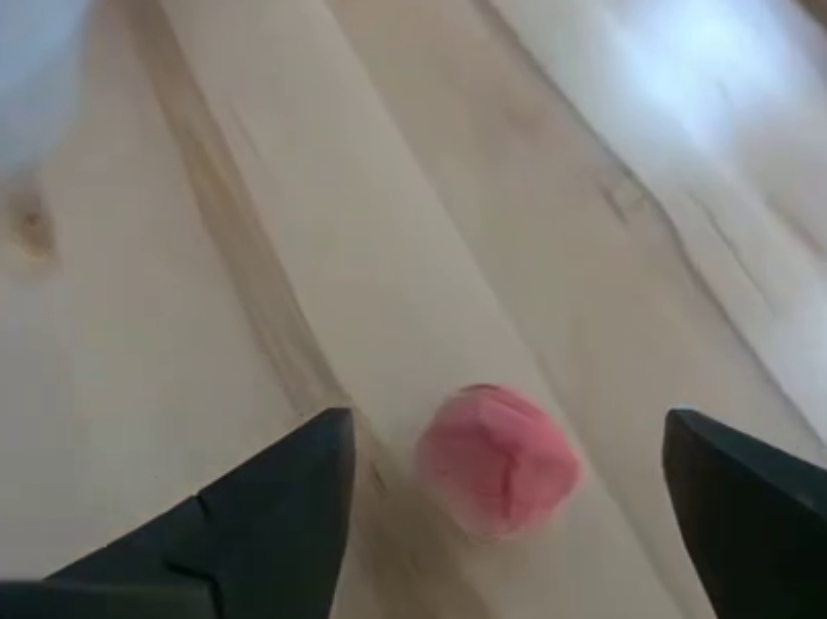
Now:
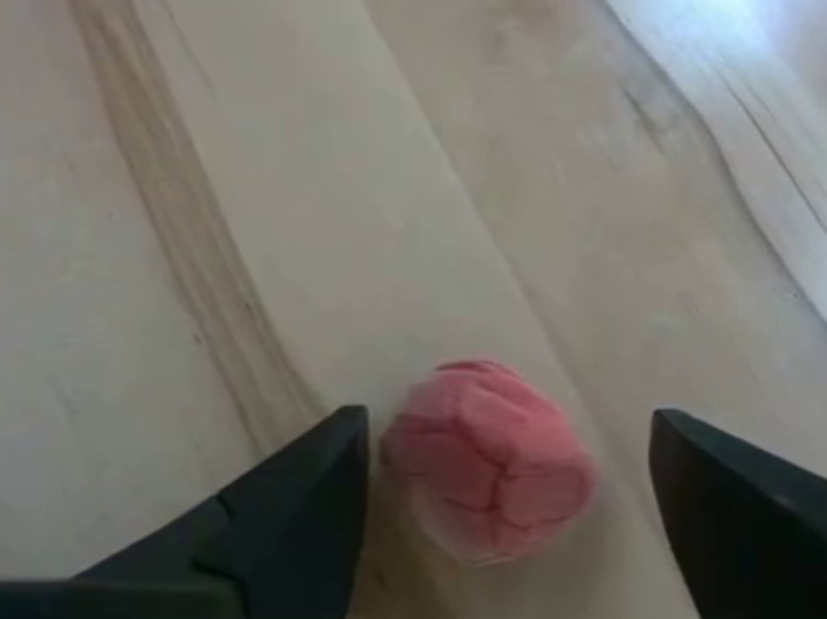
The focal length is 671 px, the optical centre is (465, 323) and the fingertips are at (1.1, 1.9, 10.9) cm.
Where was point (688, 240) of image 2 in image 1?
[651, 298]
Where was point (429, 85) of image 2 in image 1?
[447, 179]
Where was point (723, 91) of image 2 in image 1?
[676, 182]
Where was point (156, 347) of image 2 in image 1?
[239, 381]
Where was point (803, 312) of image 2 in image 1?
[742, 351]
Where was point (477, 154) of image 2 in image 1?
[484, 233]
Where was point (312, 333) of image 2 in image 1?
[359, 365]
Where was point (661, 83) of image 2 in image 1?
[627, 177]
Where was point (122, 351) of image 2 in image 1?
[213, 385]
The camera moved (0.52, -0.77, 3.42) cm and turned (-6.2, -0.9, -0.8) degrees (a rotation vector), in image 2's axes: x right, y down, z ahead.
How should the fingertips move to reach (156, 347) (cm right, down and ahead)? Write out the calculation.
Match in image 1: (239, 381)
Lens distortion: small
Without the rotation = (239, 381) rotated by (6.2, 0.9, 0.8) degrees = (251, 305)
Shift in x = 251 - 156 = 95 px
Pixels from centre = 251 - 465 = -214 px
Depth = (focal length · move right - pixels from centre · move ahead) / shift = (671 · 0.52 - (-214) · 3.42) / 95 = (348.92 - (-731.88)) / 95 = 1080.8 / 95 = 11.4 cm
Right of the camera = (x - centre x) · depth / focal length = (156 - 465) · 11.4 / 671 = -5.2 cm
Down from the camera = (y - centre y) · depth / focal length = (347 - 323) · 11.4 / 671 = 0.4 cm
Offset = (right, down, depth) - fingertips = (-5.2, 0.4, 11.4) - (1.1, 1.9, 10.9) = (-6.3, -1.5, 0.5) cm
Would closing now pinch that exact spot? no
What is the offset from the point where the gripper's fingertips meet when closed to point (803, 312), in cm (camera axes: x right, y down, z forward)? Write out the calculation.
Match in image 1: (742, 351)
Lens distortion: small
Without the rotation = (742, 351) rotated by (6.2, 0.9, 0.8) degrees = (755, 282)
Shift in x = 755 - 803 = -48 px
Pixels from centre = 755 - 465 = 290 px
Depth = (focal length · move right - pixels from centre · move ahead) / shift = (671 · 0.52 - 290 · 3.42) / (-48) = (348.92 - 991.8) / (-48) = -642.88 / (-48) = 13.4 cm
Right of the camera = (x - centre x) · depth / focal length = (803 - 465) · 13.4 / 671 = 6.7 cm
Down from the camera = (y - centre y) · depth / focal length = (312 - 323) · 13.4 / 671 = -0.2 cm
Offset = (right, down, depth) - fingertips = (6.7, -0.2, 13.4) - (1.1, 1.9, 10.9) = (5.6, -2.1, 2.5) cm
Would closing now pinch that exact spot? no
